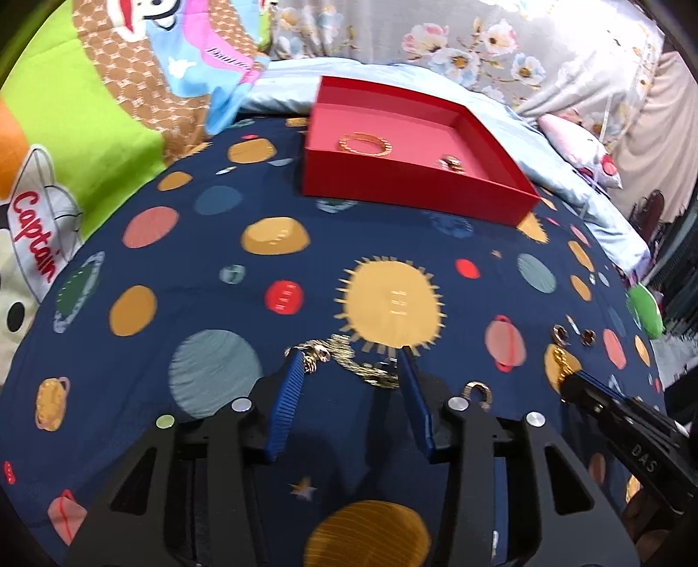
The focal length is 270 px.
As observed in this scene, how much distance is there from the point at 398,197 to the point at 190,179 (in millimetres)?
203

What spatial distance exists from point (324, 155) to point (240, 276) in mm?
110

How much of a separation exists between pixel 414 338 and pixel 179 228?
18.3cm

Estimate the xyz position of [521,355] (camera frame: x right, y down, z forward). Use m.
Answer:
(0.117, 0.049, 0.151)

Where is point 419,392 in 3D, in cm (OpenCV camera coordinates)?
(2.3, 3.6, 8.1)

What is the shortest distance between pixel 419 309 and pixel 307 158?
0.454ft

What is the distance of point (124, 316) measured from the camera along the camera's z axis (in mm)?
117

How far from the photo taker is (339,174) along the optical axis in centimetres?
20.3

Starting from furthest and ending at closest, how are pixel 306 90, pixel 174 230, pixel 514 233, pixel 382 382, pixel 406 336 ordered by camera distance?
1. pixel 306 90
2. pixel 514 233
3. pixel 174 230
4. pixel 406 336
5. pixel 382 382

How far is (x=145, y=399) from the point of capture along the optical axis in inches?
3.70

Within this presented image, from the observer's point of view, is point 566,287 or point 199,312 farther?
point 566,287

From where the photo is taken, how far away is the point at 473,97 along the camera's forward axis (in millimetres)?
833

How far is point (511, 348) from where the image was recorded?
0.504ft

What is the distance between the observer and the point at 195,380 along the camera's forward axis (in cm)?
10.8

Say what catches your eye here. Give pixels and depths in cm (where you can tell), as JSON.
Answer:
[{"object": "gold chain", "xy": [349, 358]}, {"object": "gold bracelet", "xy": [365, 144]}, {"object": "red box", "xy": [415, 191], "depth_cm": 21.8}]

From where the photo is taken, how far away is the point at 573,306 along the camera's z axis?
195 millimetres

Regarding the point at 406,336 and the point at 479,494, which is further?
the point at 406,336

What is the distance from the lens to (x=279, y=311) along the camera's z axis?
143 millimetres
